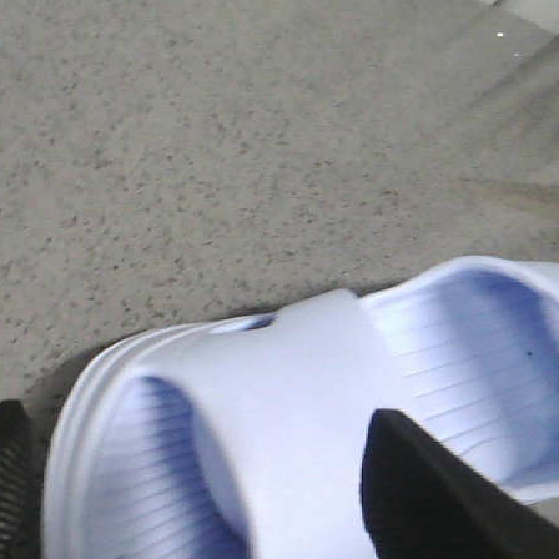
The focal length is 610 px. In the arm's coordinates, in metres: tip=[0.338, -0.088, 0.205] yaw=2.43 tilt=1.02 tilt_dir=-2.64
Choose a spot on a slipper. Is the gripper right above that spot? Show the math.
Slipper: pixel (207, 444)
Spot straight below the gripper: (74, 509)
Offset right in the image ≈ 0.036 m
Offset up in the image ≈ 0.021 m
Image right, in the arm's axes = (cos(yaw), sin(yaw)) = (cos(2.43), sin(2.43)) = (-0.757, 0.653)
Image up, in the arm's axes = (-sin(yaw), cos(yaw)) = (-0.653, -0.757)
Move = offset right × image right + offset up × image up = 0.036 × (-0.757, 0.653) + 0.021 × (-0.653, -0.757) = (-0.041, 0.008) m
New position = tip + move = (0.338, -0.088) + (-0.041, 0.008) = (0.297, -0.080) m
Distance to move = √((-0.041)² + 0.008²) = 0.042 m
Lined up (within 0.02 m)? 0.042 ≥ 0.02, so no
